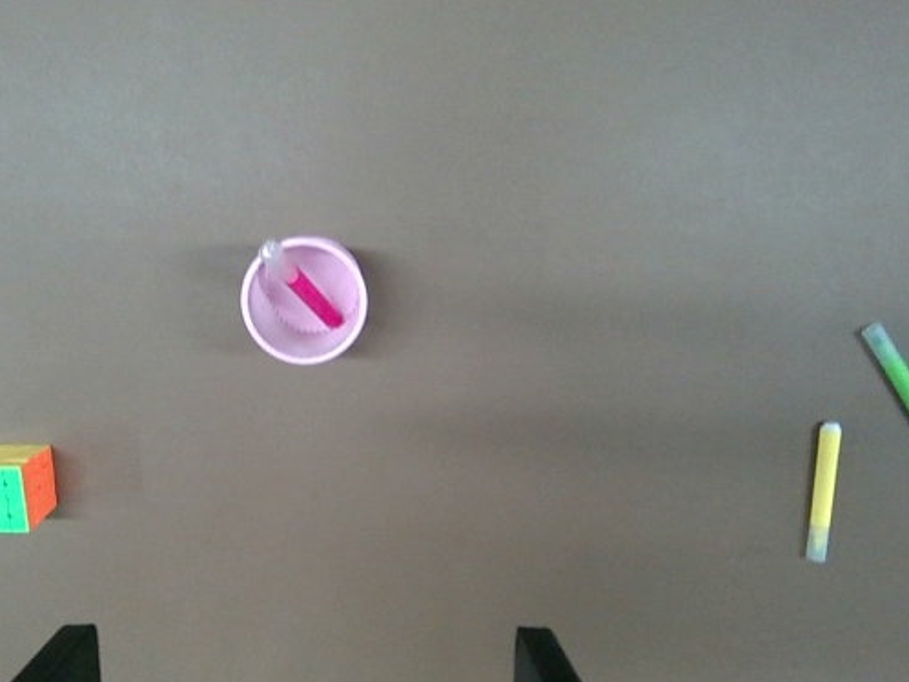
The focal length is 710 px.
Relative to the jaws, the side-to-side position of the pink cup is 0.043 metres left.
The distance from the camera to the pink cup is 0.579 metres.
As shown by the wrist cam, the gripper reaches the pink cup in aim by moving up.
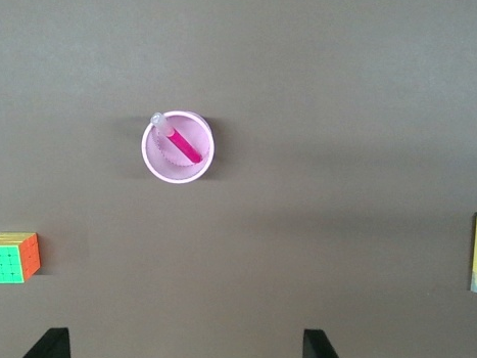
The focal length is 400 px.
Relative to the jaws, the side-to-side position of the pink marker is 0.052 metres left.
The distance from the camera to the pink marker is 0.480 metres.
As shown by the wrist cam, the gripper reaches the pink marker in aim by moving up.
